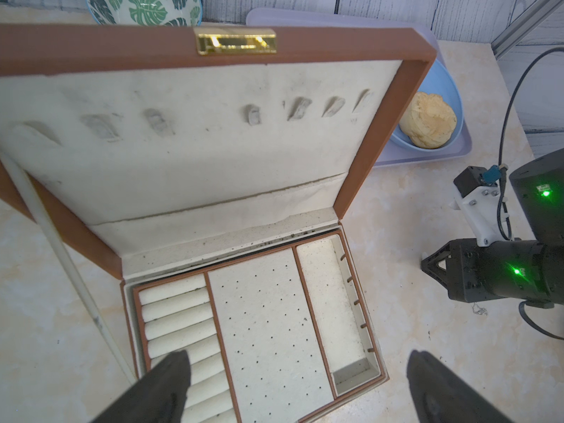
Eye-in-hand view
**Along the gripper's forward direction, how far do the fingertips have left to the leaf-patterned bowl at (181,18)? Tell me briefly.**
Around 351 mm forward.

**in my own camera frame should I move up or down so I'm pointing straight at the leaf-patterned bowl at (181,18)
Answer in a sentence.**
Camera frame says up.

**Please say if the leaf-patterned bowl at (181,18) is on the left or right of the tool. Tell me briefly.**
Should be left.

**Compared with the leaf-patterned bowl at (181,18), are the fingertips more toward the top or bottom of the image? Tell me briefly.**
The fingertips are nearer the bottom of the image than the leaf-patterned bowl at (181,18).

